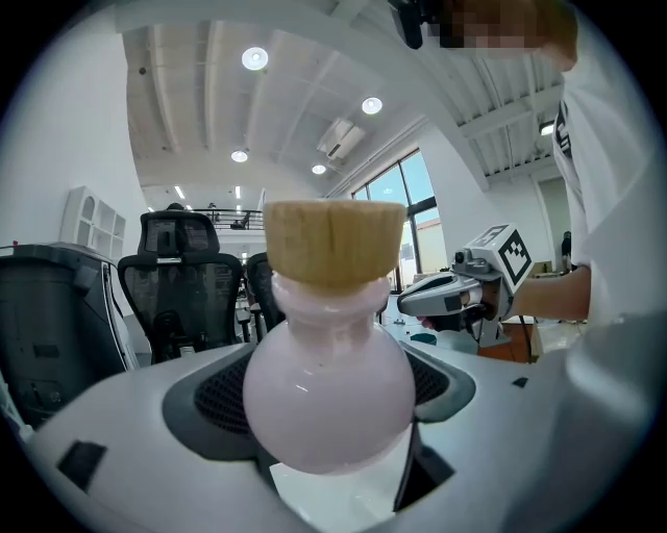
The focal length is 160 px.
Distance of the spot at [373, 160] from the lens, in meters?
4.807 m
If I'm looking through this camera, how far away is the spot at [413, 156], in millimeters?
4039 mm
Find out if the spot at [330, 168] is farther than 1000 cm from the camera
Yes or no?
no
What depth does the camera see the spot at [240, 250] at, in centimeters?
514.9 cm
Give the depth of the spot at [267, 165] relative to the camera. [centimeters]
512.3 cm
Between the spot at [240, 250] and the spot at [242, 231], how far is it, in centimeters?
67.5 cm
